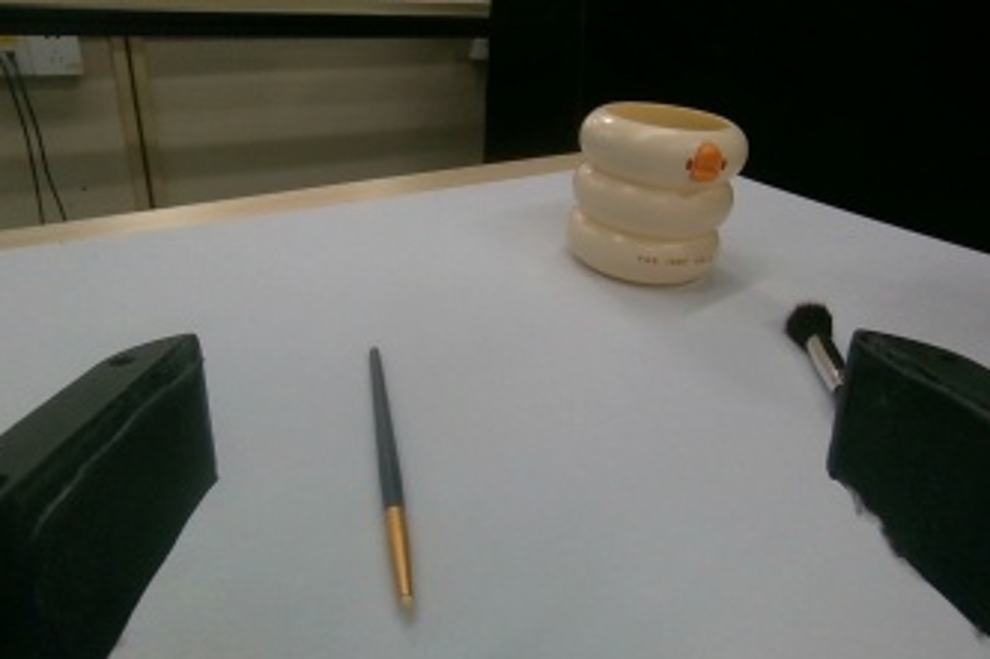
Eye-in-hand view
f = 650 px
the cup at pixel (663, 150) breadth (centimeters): 10
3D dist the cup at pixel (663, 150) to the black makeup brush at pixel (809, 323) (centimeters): 13
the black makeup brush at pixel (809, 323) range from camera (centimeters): 35
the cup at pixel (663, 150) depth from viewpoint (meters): 0.37
